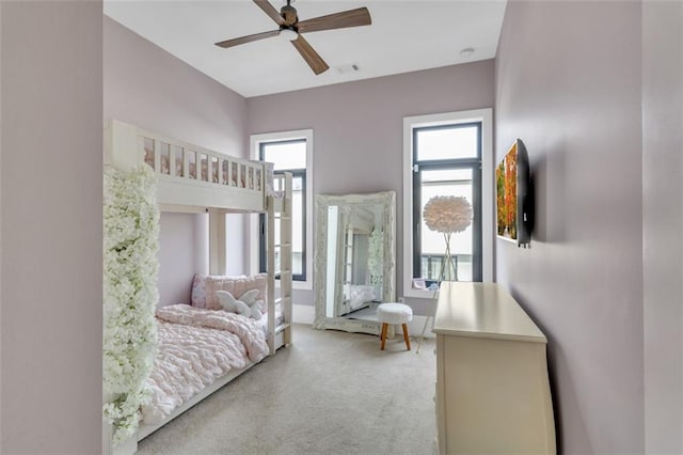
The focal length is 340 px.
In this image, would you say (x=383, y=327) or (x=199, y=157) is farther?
(x=383, y=327)

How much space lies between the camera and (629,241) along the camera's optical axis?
0.76 m

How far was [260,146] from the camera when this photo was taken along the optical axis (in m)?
4.73

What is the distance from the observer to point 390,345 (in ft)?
11.8

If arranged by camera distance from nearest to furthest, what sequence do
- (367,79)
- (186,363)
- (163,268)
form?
(186,363), (163,268), (367,79)

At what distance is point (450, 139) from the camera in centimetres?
392

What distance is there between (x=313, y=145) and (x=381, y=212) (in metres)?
1.26

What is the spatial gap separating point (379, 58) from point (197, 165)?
224cm

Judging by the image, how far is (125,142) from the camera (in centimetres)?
191

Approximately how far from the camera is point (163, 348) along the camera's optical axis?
96.9 inches

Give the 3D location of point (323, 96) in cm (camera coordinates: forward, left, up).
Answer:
(430, 22, 165)

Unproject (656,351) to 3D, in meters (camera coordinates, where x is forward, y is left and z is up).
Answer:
(0.59, -0.55, -0.22)

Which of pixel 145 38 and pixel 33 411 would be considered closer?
pixel 33 411

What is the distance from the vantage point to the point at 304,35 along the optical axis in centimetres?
320

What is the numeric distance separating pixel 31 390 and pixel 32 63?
18.8 inches

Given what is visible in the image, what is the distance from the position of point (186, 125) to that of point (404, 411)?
3.51 m

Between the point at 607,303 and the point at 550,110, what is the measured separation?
0.88 metres

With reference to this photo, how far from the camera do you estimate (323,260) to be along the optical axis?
13.8ft

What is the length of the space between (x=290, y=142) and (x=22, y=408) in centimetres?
437

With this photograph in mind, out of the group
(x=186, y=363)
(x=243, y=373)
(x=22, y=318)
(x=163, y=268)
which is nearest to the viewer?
(x=22, y=318)

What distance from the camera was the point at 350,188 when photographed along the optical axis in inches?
165

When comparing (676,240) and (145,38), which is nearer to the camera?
(676,240)

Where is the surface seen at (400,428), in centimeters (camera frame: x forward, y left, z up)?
(212, -37, -126)
